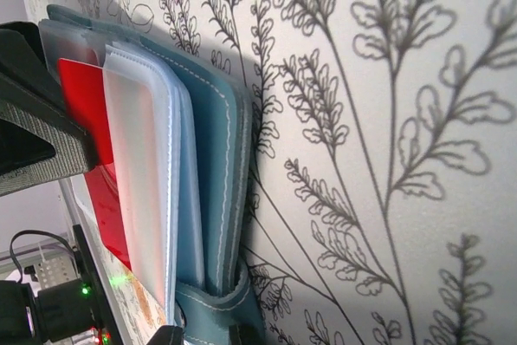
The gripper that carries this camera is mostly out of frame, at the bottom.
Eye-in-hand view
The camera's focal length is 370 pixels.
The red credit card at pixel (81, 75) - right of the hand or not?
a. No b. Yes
a
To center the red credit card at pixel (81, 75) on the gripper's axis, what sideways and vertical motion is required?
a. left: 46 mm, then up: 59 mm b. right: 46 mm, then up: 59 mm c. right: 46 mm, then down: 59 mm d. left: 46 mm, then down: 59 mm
a
